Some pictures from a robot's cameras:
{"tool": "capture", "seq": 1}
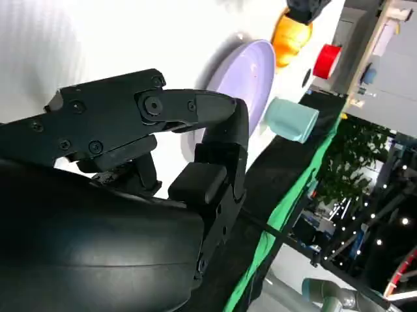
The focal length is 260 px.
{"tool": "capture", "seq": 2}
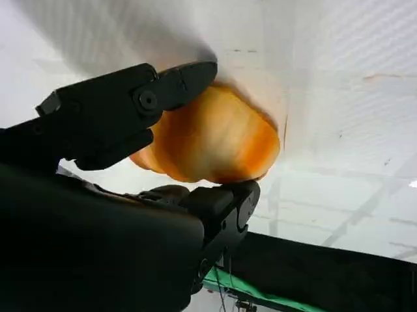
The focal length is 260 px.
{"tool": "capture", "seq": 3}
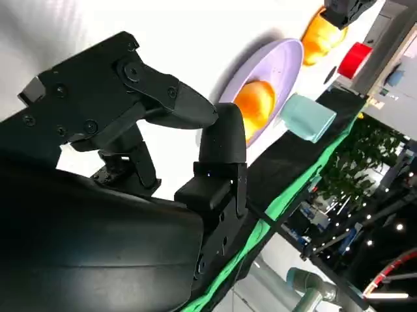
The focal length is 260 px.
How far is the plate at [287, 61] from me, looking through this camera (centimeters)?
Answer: roughly 37.5 cm
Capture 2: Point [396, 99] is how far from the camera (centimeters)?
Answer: roughly 12.1 cm
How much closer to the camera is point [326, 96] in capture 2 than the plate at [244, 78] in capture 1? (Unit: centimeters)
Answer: 24.6 cm
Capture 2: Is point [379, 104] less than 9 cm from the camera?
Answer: no
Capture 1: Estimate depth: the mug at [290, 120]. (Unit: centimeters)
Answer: roughly 52.8 cm
